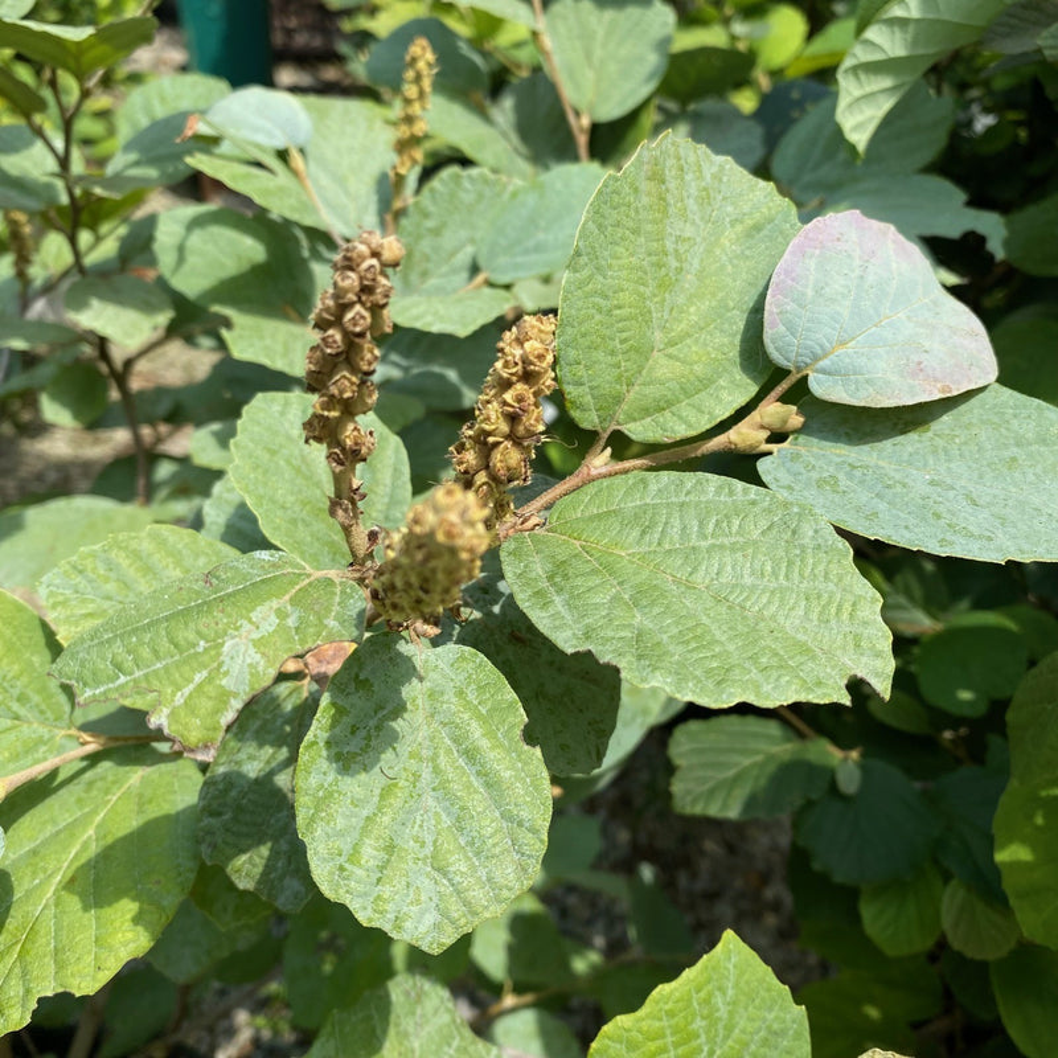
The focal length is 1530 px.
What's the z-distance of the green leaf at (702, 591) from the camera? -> Looks like 214 millimetres.
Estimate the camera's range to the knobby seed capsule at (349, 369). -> It's about 204 millimetres away.
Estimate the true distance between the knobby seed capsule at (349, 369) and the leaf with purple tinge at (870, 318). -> Straight line: 88 millimetres.
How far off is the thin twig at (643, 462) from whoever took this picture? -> 244 millimetres from the camera.
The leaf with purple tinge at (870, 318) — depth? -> It's about 243 millimetres away.
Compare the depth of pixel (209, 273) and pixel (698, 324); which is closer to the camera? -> Pixel (698, 324) is closer.
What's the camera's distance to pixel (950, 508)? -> It's about 226 millimetres away.
